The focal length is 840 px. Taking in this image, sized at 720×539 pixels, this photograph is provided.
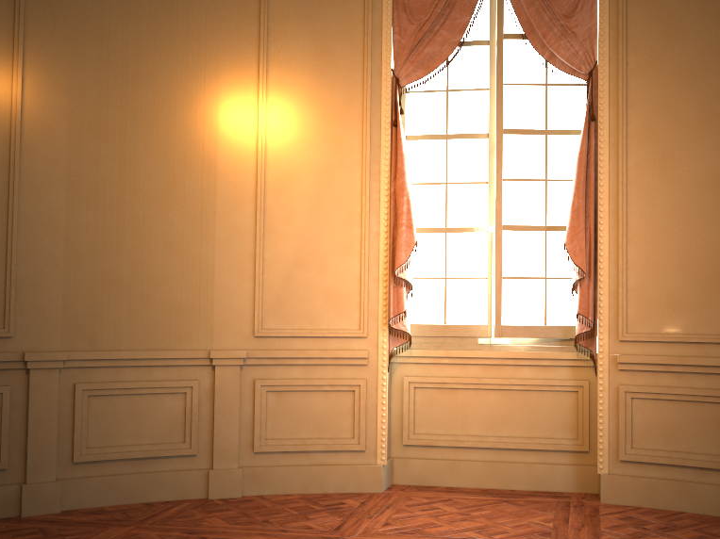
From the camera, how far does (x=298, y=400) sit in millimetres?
5268

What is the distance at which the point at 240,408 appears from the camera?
205 inches

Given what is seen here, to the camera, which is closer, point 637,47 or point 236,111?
point 637,47

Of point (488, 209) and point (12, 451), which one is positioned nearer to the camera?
point (12, 451)

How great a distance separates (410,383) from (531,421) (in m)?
0.83

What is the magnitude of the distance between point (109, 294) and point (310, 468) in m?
1.59

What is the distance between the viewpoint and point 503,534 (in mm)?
4178

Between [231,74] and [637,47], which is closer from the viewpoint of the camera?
[637,47]

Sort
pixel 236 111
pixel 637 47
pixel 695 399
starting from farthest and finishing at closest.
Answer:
pixel 236 111 > pixel 637 47 > pixel 695 399

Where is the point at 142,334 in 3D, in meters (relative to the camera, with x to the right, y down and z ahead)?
(-1.27, 0.39, 5.08)

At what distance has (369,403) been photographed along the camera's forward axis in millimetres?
5276

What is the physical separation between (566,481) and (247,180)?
9.04ft

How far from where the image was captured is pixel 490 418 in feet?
17.6

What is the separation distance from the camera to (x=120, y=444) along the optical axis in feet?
16.4

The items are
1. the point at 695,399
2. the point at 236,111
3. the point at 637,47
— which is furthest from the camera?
the point at 236,111

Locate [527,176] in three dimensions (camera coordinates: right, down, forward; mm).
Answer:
(1071, -597, 5301)

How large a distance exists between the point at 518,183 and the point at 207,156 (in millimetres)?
1949

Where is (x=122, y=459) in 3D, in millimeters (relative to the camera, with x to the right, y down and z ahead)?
(-1372, 1105, 5004)

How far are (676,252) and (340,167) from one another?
7.00 ft

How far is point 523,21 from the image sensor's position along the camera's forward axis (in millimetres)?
5253

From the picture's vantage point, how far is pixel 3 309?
4.75m

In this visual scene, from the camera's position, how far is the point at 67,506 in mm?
4838

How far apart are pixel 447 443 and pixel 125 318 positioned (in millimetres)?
2133
